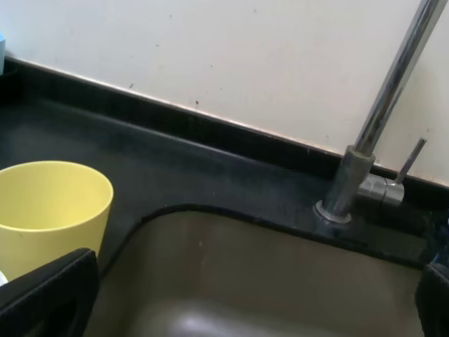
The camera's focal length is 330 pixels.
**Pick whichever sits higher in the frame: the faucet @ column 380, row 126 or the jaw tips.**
The faucet @ column 380, row 126.

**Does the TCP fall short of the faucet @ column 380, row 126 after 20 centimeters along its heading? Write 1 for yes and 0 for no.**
1

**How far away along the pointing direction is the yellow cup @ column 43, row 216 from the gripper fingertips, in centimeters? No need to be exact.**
Around 13 centimeters.

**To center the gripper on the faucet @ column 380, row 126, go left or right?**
Right.

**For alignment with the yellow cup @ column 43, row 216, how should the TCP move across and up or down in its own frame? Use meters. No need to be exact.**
Left 0.17 meters; down 0.08 meters.

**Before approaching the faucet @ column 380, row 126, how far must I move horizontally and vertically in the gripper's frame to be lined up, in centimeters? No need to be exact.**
Right 14 centimeters; down 8 centimeters.

